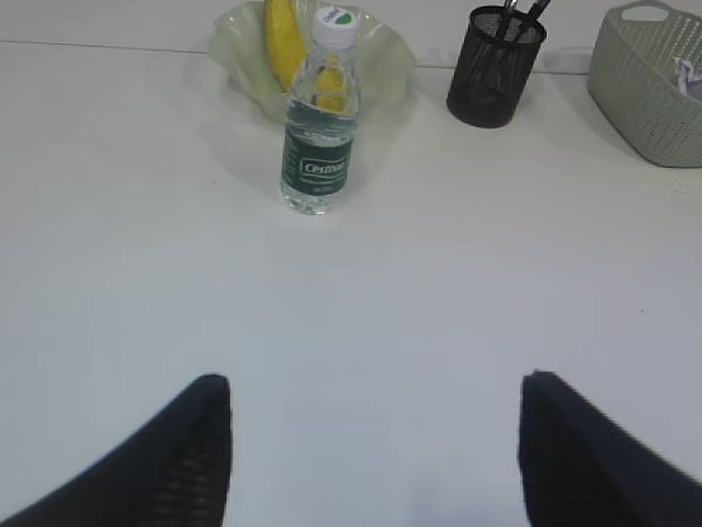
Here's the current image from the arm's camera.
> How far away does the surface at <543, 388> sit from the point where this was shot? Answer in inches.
4.3
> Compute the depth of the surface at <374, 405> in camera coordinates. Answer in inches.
17.6
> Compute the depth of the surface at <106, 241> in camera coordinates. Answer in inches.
20.2
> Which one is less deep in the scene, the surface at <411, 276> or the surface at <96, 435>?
surface at <96, 435>
